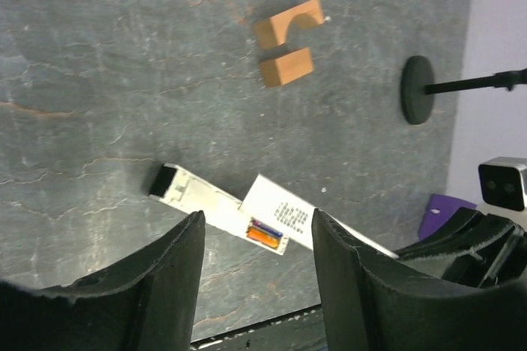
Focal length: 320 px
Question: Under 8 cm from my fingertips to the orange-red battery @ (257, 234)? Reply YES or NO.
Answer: NO

